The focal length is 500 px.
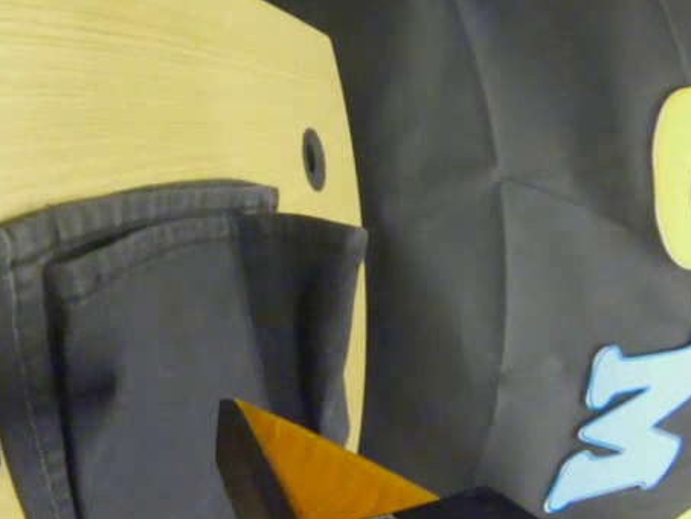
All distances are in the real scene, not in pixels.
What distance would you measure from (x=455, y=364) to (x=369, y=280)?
0.697 feet

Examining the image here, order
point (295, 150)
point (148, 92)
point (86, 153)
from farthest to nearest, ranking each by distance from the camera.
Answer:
point (295, 150)
point (148, 92)
point (86, 153)

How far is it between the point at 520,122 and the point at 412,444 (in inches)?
23.36

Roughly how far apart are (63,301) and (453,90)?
2.371 feet

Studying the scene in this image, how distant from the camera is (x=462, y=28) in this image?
0.733 metres

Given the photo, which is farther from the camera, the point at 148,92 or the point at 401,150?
the point at 401,150

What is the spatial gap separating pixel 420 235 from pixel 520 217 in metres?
0.169

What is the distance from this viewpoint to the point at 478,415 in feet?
2.523

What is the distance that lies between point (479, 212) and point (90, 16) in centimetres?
64.8

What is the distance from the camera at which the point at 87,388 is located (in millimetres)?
175

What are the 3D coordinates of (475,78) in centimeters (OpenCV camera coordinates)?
(23.8, -30.5, 73.6)

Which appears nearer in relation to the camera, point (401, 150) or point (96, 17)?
point (96, 17)

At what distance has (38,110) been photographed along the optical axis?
16.6cm

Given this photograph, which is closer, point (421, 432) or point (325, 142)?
point (325, 142)

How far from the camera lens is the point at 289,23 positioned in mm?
467

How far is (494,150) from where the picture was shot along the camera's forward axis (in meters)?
0.736

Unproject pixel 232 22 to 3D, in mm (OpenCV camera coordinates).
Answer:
(-75, -215, 345)

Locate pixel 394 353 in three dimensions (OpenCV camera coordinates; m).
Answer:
(0.089, 0.168, 0.787)

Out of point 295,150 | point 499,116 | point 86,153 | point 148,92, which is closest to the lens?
point 86,153

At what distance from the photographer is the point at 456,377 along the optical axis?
0.771 m

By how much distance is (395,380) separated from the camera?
79.1cm

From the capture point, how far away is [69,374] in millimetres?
165

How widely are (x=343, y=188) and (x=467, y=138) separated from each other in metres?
0.299
